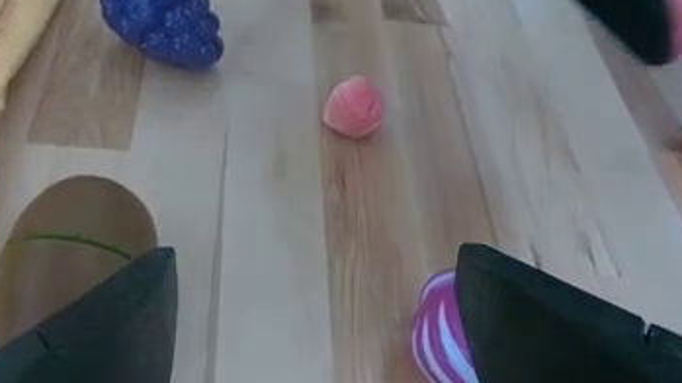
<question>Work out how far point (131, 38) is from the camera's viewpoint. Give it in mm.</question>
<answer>Approximately 292 mm</answer>
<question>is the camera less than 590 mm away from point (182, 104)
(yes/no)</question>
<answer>Yes</answer>
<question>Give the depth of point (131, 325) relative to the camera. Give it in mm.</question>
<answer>Approximately 76 mm</answer>
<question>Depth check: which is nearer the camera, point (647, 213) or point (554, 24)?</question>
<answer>Point (647, 213)</answer>
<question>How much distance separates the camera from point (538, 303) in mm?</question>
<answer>Approximately 85 mm</answer>
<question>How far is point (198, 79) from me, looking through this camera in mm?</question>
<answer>Approximately 312 mm</answer>
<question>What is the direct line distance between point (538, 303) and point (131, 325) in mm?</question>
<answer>Approximately 51 mm</answer>
